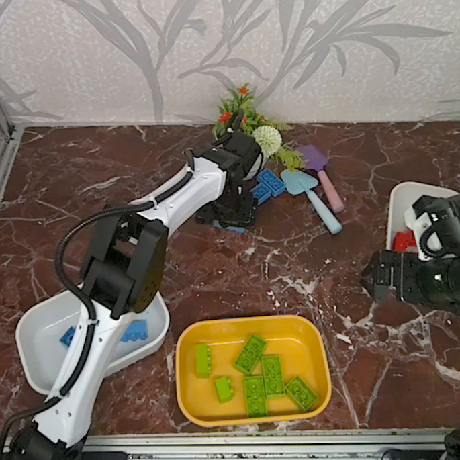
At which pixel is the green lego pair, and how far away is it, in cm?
(270, 383), 81.9 cm
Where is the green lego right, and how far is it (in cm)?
(249, 354), 85.2 cm
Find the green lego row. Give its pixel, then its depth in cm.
(224, 389), 81.0 cm
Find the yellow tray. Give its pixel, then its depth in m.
(232, 370), 0.846 m
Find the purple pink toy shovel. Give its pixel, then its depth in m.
(315, 158), 1.162 m
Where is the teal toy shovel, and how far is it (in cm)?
(296, 182), 109.0 cm
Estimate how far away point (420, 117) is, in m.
1.264
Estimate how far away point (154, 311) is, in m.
0.913
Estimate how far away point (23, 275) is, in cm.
97.4
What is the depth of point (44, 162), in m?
1.168
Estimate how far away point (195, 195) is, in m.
0.715
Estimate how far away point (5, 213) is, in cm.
107.4
